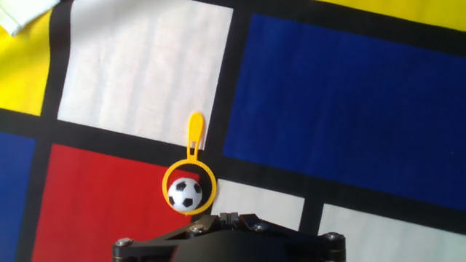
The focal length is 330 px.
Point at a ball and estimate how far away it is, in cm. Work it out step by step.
Location: (185, 191)
Endpoints: (184, 177), (184, 211)
Size in pixels = 211 - 177 = 34 px
Actual size ≈ 3.4 cm
Distance from the camera = focal length · actual size / size in pixels = 330 · 3.4 / 34 = 33.0 cm
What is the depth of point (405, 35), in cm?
35.2
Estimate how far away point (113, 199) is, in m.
0.37
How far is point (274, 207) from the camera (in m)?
0.36
